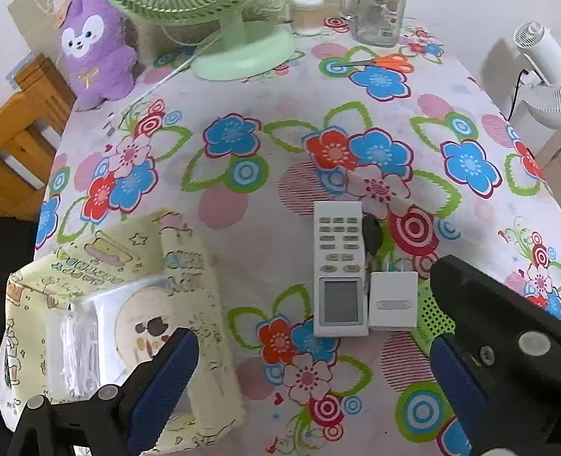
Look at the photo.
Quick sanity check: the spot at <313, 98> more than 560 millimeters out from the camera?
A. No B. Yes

A. No

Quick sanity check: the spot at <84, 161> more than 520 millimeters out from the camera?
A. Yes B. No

B. No

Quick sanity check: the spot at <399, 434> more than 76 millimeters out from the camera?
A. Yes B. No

A. Yes

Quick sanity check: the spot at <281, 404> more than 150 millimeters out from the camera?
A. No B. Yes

B. Yes

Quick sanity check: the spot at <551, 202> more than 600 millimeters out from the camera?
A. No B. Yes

A. No

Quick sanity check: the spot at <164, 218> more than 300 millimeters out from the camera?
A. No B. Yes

A. No

